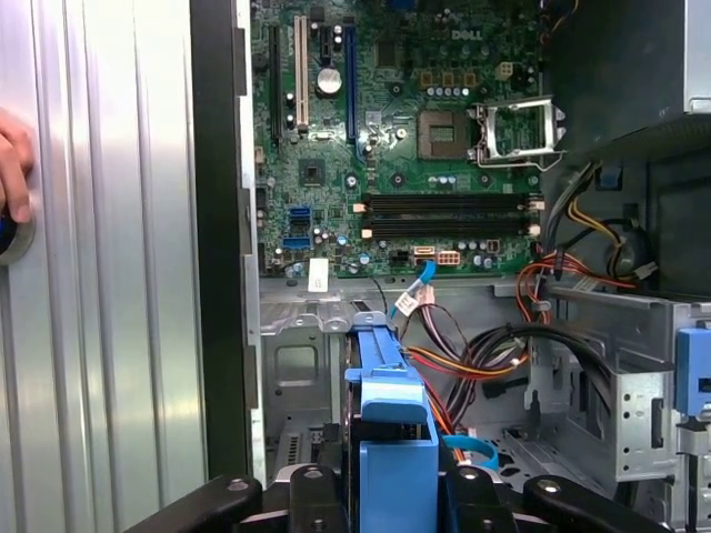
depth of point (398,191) 366 millimetres
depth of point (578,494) 101 millimetres
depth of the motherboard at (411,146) 366 millimetres
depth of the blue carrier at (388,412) 114 millimetres
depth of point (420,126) 364 millimetres
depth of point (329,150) 361 millimetres
